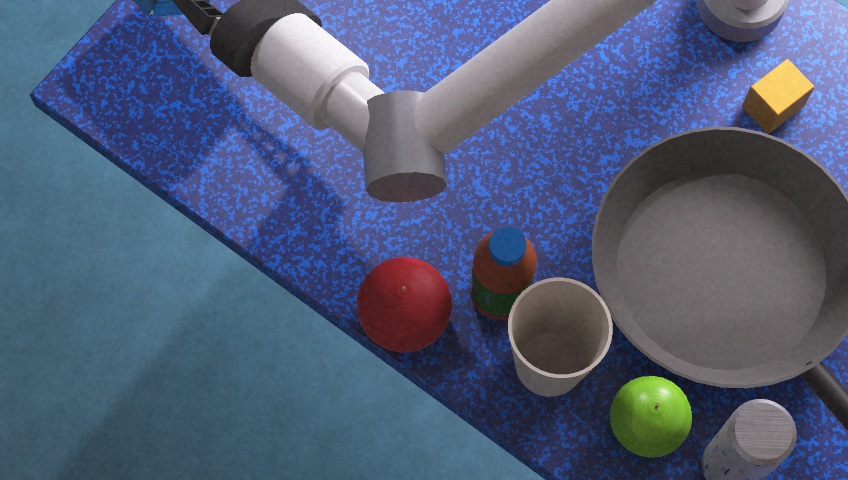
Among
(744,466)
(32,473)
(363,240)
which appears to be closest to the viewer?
(744,466)

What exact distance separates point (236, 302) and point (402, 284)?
2.520 ft

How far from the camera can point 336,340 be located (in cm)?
207.4

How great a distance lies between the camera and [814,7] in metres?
1.532

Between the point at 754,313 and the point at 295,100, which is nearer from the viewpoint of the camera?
the point at 295,100

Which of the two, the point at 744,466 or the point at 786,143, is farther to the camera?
the point at 786,143

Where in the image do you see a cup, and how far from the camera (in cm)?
[558, 334], 141.8 cm

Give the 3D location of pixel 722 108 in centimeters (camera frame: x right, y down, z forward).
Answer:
(27.6, -12.2, 149.6)

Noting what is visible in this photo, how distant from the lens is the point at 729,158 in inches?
57.49

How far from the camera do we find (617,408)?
53.21 inches

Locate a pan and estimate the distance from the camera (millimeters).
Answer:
(728, 260), 1442 millimeters

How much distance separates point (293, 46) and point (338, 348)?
2.765ft

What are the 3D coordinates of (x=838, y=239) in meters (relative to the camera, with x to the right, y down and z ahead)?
(0.366, 0.000, 1.430)

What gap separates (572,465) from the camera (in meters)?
1.383

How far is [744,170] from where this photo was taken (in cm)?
146.6

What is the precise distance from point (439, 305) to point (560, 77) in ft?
0.903

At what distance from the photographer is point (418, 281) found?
1360 mm

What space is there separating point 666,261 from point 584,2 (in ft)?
1.036

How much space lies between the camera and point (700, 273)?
1438mm
